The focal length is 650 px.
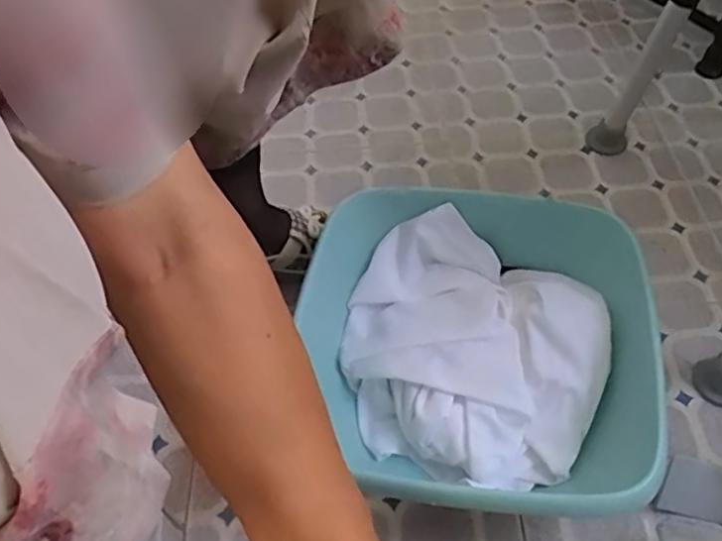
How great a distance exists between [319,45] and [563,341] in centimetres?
35.2

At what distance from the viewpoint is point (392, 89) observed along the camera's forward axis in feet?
3.337

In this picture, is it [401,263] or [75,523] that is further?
[401,263]

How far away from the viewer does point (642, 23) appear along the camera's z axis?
42.49 inches

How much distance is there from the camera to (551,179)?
831 mm

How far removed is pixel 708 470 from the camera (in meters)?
0.565

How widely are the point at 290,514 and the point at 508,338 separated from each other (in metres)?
0.359

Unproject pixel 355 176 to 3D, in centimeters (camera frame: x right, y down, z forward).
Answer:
(-0.7, -12.7, 87.4)

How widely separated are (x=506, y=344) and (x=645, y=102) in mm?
531

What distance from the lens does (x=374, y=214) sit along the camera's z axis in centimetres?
69.3

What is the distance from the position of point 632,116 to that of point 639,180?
13.7 centimetres

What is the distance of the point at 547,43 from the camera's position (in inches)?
41.66

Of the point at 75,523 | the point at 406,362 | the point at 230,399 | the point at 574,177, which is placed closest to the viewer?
the point at 75,523

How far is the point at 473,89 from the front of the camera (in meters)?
0.978

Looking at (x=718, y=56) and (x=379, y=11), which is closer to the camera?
(x=379, y=11)

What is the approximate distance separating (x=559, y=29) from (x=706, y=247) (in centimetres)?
50.2

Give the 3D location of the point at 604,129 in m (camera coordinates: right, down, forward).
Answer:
(0.333, -0.193, 0.863)

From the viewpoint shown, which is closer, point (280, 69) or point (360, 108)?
point (280, 69)

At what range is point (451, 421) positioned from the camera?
58.0 cm

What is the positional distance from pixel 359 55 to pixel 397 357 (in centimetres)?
28.3

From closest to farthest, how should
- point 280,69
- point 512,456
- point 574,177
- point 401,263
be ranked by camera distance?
point 280,69
point 512,456
point 401,263
point 574,177

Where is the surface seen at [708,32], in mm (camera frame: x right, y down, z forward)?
(543, -373, 977)

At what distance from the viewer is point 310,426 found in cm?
32.8
